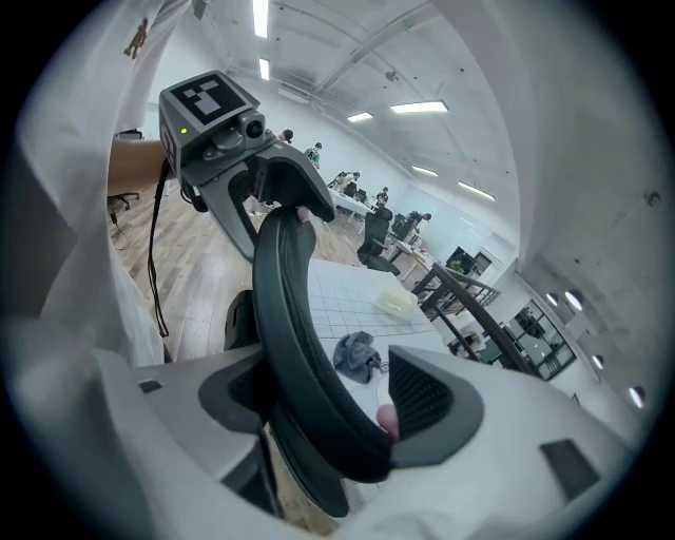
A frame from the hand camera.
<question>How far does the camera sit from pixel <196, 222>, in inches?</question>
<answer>Approximately 64.4 inches</answer>
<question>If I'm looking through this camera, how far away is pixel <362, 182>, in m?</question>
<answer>Approximately 5.099 metres</answer>
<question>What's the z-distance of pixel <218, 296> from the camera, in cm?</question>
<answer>Approximately 112.3 centimetres</answer>
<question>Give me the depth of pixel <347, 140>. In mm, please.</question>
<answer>Approximately 4256 millimetres</answer>
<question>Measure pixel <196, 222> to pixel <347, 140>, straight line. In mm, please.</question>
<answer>Approximately 4801 millimetres</answer>
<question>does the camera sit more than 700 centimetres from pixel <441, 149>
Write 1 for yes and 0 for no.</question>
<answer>0</answer>
